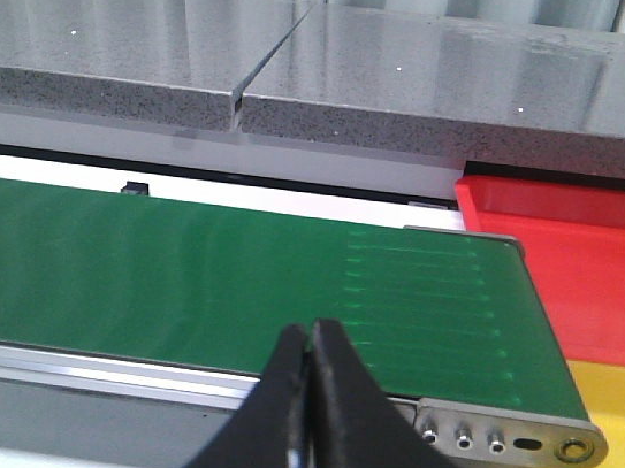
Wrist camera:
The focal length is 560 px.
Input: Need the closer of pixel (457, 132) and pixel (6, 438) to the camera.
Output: Pixel (6, 438)
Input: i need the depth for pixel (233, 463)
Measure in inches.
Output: 2.7 in
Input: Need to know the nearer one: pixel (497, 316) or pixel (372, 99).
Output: Pixel (497, 316)
